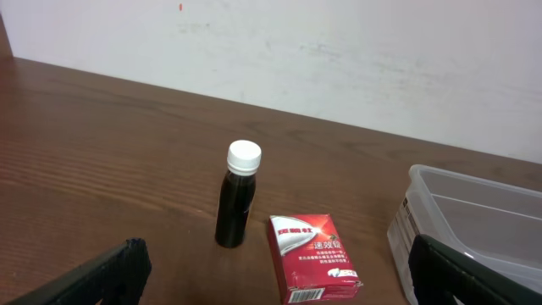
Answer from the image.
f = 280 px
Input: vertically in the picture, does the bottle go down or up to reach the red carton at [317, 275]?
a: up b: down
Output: b
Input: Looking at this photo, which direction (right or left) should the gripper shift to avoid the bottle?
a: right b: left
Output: a
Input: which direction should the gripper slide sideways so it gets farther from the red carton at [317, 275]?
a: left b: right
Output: a
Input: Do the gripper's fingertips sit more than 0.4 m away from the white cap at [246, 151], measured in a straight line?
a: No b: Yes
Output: a
